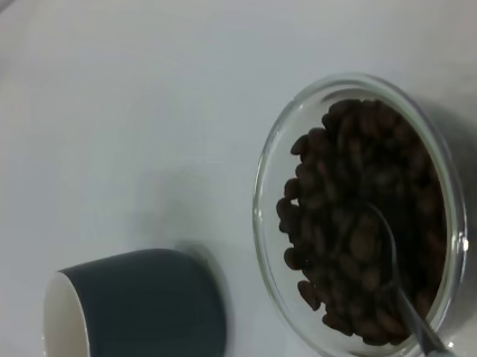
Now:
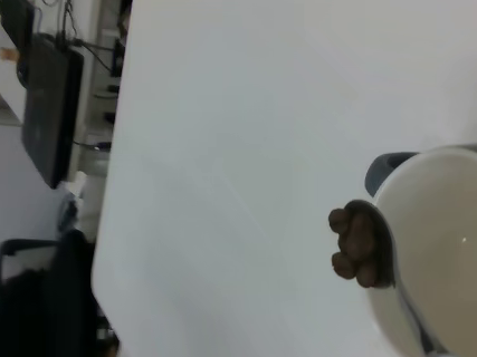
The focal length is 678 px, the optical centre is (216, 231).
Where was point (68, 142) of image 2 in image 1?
out of view
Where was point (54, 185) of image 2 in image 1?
out of view
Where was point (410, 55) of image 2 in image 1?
[98, 220]
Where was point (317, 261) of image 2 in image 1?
out of view
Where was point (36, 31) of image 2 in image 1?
out of view
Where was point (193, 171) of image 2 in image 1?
[22, 340]
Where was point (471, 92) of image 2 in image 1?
[126, 235]
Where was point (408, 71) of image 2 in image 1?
[100, 231]
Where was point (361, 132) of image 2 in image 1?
hidden
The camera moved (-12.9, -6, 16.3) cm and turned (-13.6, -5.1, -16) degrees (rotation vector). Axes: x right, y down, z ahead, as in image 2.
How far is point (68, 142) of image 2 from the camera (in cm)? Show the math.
Match in image 1: out of view, so can't triangulate
Estimated depth ≈ 131.4 cm
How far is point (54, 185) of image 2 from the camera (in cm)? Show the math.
Match in image 1: out of view, so can't triangulate
Estimated depth ≈ 134.0 cm
